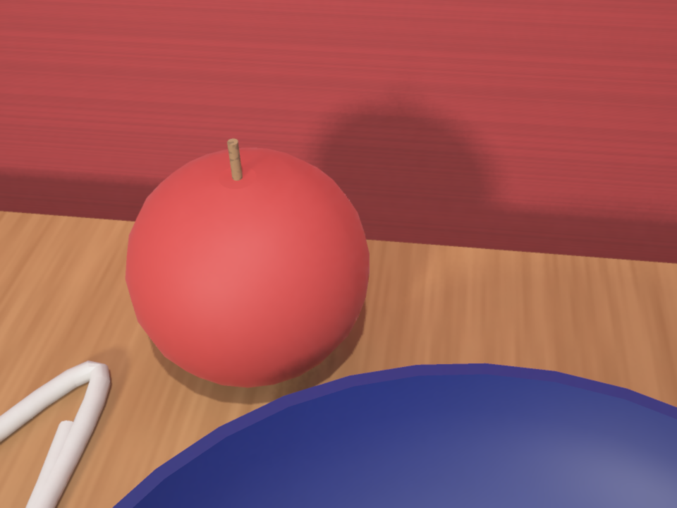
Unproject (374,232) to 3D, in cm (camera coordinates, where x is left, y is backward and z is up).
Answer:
(-1.5, -33.1, 0.9)

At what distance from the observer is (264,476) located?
16.4 centimetres

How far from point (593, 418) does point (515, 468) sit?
0.066 feet

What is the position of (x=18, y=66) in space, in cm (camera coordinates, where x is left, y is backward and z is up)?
(12.1, -30.1, 7.1)

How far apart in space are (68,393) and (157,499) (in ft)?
0.250

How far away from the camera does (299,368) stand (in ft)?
0.642

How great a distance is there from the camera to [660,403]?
16.1 cm

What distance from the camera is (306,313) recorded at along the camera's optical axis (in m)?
0.184

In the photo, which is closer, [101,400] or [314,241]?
[314,241]

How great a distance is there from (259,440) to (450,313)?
9.0 centimetres

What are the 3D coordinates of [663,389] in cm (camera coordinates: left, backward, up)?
(-8.6, -21.2, -3.6)

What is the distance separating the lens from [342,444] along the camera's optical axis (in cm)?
16.9

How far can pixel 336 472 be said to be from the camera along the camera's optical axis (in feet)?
0.555

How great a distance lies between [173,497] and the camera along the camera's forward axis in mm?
153

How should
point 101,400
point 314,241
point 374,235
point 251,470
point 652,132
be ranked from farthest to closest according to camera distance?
1. point 374,235
2. point 652,132
3. point 101,400
4. point 314,241
5. point 251,470

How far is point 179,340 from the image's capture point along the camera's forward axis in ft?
0.611

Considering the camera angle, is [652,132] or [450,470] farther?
[652,132]

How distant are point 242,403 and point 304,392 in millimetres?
51

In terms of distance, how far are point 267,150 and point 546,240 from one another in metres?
0.156

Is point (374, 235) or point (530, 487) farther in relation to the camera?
point (374, 235)

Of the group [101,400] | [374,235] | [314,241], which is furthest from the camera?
[374,235]

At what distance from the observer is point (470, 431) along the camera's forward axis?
17.2cm

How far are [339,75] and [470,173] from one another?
63 millimetres
